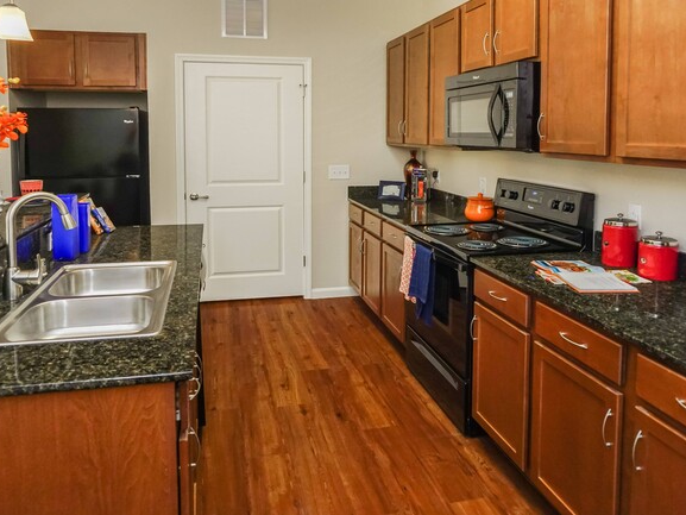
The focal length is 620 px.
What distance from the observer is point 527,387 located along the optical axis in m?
2.24

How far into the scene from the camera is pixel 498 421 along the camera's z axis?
249cm

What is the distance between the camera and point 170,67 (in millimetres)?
4649

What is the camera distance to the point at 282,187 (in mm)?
5078

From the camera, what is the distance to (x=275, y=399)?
10.7ft

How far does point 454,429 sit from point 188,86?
3.27 m

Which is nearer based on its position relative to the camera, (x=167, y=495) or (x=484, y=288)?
(x=167, y=495)

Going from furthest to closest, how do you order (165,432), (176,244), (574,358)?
(176,244) > (574,358) > (165,432)

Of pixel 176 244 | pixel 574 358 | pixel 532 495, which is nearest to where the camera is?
pixel 574 358

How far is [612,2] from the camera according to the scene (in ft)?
7.19

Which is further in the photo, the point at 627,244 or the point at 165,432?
the point at 627,244

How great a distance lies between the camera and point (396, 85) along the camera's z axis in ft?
15.6

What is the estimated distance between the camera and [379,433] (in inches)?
114

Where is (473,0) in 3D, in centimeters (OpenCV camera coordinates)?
(69, -135, 327)

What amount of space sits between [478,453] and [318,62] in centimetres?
337

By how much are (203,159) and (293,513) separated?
3.23 m

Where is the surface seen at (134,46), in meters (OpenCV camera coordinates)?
(-1.52, -1.53, 4.49)

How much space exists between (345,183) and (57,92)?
2.36m

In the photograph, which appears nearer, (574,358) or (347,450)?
(574,358)

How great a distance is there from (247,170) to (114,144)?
1.04m

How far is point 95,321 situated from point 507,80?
6.61 feet

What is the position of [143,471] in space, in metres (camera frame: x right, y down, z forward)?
(-0.44, 0.47, 1.35)

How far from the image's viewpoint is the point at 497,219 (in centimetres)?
362
